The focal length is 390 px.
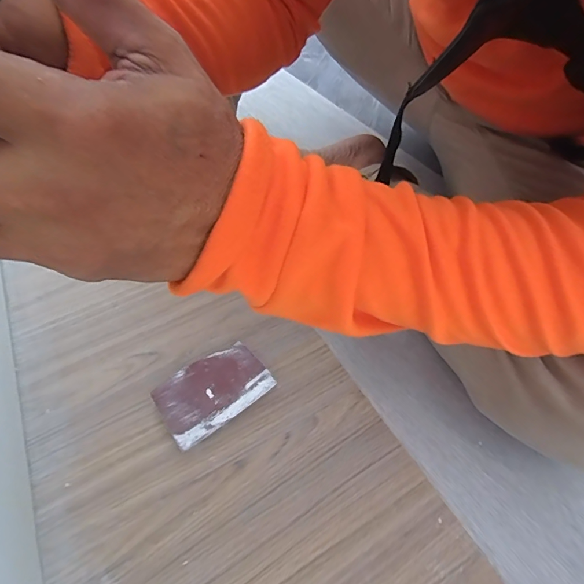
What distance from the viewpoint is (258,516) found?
31.8 cm

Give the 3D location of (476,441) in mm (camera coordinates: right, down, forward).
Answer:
(162, 131, 341)

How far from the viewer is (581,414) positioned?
0.238m

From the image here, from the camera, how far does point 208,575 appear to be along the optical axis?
295 mm

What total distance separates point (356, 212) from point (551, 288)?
0.337 ft

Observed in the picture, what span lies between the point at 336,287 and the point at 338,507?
22.3 cm

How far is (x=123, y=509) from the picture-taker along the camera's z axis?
0.324 m

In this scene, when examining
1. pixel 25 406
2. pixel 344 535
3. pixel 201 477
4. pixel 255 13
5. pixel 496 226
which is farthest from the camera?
pixel 25 406

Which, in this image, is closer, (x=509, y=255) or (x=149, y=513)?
(x=509, y=255)

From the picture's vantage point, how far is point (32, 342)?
1.413 ft

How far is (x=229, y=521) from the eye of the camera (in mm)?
315

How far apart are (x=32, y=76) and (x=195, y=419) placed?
295 millimetres

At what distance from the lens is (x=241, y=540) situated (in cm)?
30.8

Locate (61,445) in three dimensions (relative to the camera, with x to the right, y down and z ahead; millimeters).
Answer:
(-208, 138, 357)

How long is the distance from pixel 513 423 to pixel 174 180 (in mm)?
286

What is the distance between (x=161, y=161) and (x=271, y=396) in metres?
0.281

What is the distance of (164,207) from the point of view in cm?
14.7

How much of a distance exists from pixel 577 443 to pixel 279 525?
222 millimetres

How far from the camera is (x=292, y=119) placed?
703mm

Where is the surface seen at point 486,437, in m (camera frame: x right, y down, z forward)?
(0.172, 0.128, 0.341)

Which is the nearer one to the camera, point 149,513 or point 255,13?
point 255,13

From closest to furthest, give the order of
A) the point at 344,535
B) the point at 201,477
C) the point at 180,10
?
the point at 180,10, the point at 344,535, the point at 201,477

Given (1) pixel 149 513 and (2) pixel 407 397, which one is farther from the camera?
(2) pixel 407 397
